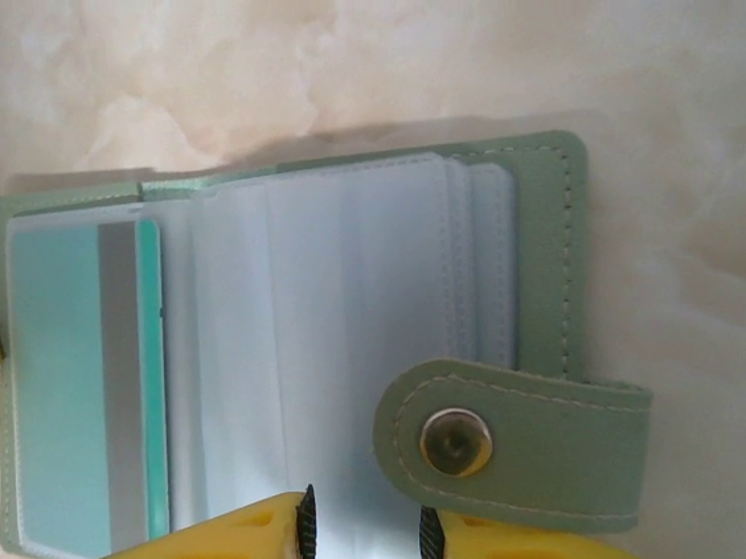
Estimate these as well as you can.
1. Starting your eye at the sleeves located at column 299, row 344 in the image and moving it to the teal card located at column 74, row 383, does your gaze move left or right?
Left.
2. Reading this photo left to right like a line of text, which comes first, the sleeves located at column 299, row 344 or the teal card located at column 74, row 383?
The teal card.
